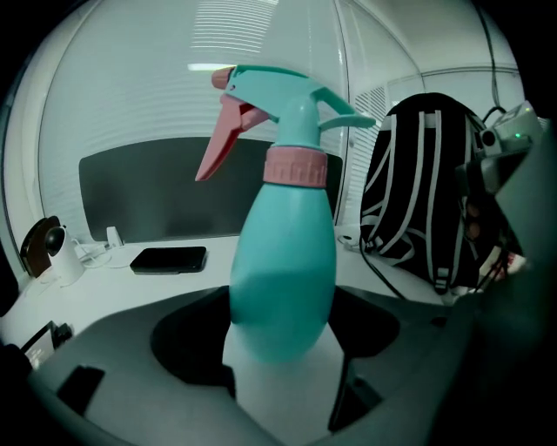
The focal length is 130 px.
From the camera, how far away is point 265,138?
342 mm

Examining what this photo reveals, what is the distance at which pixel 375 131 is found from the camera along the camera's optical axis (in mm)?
453

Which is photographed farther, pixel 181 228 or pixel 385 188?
pixel 181 228

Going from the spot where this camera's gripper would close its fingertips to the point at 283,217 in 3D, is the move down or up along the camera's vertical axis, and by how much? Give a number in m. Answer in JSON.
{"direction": "up", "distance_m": 0.056}

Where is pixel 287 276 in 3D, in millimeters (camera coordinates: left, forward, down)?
(-4, 52, 22)

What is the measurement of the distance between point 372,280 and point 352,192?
1.295 ft

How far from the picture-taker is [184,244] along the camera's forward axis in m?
0.292

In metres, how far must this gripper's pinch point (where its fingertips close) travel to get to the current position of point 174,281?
0.203

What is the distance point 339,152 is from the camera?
443 mm

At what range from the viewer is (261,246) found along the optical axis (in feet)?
0.182

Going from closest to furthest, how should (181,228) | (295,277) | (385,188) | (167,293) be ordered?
(295,277) → (167,293) → (385,188) → (181,228)

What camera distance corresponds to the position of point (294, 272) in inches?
2.06

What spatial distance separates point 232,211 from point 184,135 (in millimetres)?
246

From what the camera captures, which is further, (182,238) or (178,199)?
(182,238)

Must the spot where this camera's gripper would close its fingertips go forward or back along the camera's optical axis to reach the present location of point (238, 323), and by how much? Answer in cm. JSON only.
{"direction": "back", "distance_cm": 4.3}

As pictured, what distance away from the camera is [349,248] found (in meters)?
0.332

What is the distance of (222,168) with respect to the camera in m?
0.286

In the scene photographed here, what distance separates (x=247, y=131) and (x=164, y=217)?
1.039ft

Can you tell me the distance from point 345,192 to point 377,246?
0.856 feet

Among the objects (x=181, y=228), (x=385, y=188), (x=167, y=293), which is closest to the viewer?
(x=167, y=293)

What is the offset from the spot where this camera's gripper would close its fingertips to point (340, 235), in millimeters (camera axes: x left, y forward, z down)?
(-201, 304, -11)

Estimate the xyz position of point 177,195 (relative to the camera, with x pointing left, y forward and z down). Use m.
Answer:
(0.240, 0.268, -0.066)

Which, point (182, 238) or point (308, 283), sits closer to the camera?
point (308, 283)

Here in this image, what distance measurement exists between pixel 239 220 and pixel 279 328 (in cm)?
31.9

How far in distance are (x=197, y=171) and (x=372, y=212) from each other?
44.2 centimetres

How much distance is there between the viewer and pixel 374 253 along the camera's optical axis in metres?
0.305

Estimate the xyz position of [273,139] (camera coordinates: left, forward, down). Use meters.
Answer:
(0.013, 0.354, -0.249)
